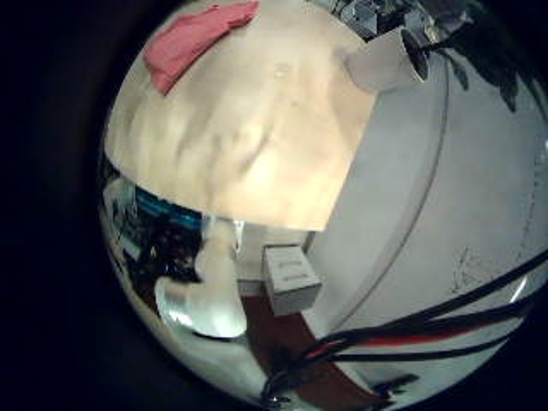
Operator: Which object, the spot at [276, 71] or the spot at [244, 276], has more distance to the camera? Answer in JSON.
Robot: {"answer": "spot at [244, 276]"}
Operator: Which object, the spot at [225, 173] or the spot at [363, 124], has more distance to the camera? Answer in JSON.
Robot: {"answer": "spot at [363, 124]"}
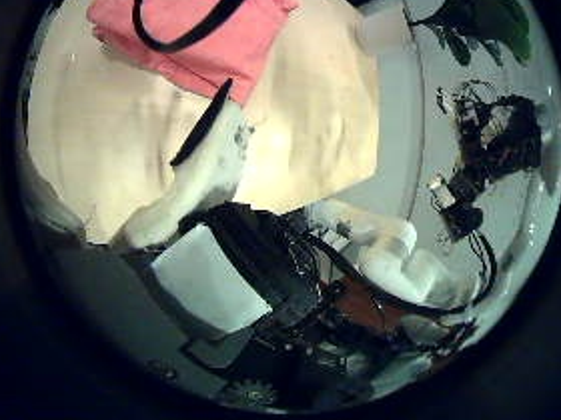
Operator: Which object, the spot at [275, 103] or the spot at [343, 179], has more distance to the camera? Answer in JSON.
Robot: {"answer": "spot at [343, 179]"}
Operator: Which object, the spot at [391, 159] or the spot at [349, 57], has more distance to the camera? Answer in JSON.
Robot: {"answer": "spot at [391, 159]"}
